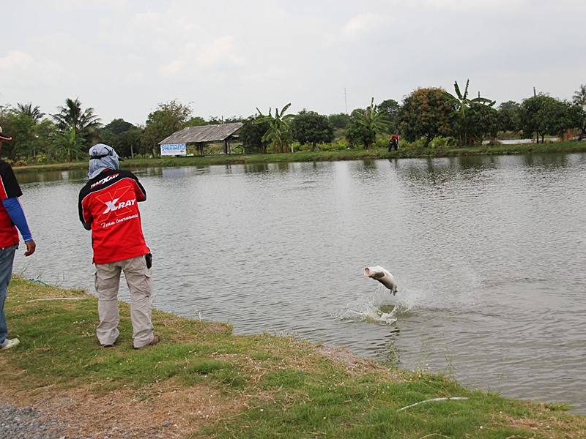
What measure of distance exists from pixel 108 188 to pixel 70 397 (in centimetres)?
224

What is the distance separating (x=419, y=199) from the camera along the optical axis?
24.1 m

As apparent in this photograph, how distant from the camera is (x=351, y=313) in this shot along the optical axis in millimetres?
9950

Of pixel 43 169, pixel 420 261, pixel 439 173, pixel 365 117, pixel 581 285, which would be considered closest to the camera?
pixel 581 285

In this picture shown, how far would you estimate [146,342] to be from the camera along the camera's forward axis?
6.58 m

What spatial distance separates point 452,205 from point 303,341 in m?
14.8

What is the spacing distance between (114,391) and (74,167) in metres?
75.7

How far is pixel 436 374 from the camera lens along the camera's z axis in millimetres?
6541

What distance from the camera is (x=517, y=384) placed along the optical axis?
6811 millimetres

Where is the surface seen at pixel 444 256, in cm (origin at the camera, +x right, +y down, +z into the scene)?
(358, 87, 1376)

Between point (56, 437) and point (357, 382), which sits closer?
point (56, 437)

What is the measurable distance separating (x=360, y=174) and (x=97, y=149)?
3375 centimetres

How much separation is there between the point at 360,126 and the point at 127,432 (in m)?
59.9

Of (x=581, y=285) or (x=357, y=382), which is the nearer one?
(x=357, y=382)

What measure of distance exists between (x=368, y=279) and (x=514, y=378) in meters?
5.33

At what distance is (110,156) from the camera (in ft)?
21.2

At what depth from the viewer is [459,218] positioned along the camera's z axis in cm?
1880

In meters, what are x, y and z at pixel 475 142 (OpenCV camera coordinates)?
(17.20, -7.30, 55.15)

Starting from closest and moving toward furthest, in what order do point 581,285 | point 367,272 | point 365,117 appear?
point 367,272 < point 581,285 < point 365,117

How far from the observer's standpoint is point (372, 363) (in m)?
6.98

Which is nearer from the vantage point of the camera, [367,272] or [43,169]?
[367,272]

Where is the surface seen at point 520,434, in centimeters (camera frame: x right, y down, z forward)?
(165, 156, 423)

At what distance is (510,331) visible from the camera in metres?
8.66
